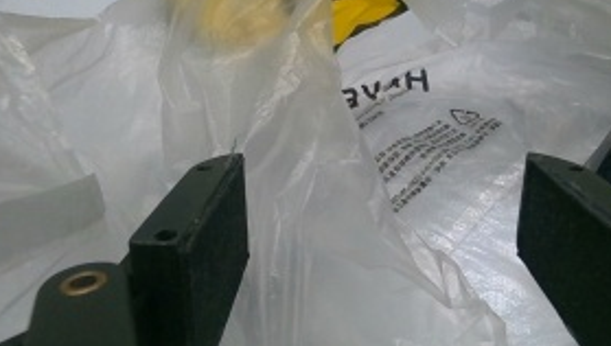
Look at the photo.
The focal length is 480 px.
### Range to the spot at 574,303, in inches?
Estimated at 3.1 inches.

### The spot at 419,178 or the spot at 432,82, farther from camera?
The spot at 432,82 is more distant.

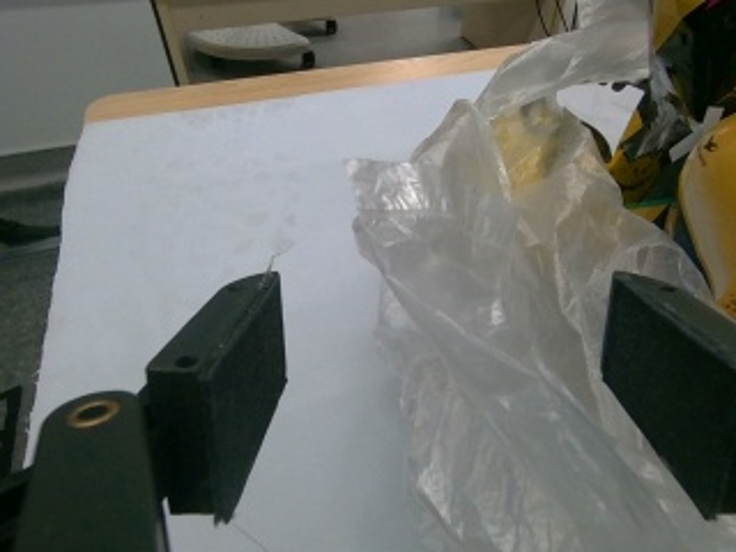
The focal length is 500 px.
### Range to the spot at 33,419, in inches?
Estimated at 8.7 inches.

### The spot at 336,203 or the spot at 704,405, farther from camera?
The spot at 336,203 is more distant.

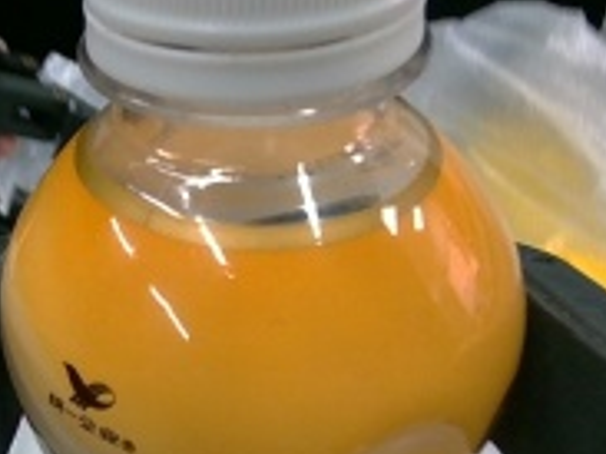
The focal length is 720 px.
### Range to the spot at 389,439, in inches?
Estimated at 2.7 inches.

